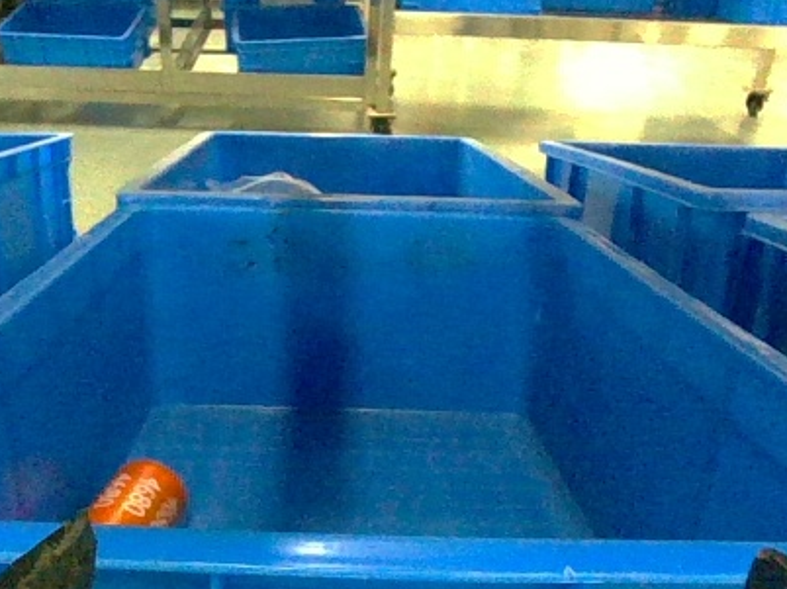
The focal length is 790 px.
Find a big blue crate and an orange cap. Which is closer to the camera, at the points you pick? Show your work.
Big blue crate: pixel (674, 204), depth: about 64.6 cm
Orange cap: pixel (147, 494), depth: about 41.9 cm
Depths: 41.9 < 64.6
Closer: orange cap
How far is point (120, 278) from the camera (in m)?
0.504
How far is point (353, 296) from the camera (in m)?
0.582
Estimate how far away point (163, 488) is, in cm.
42.6
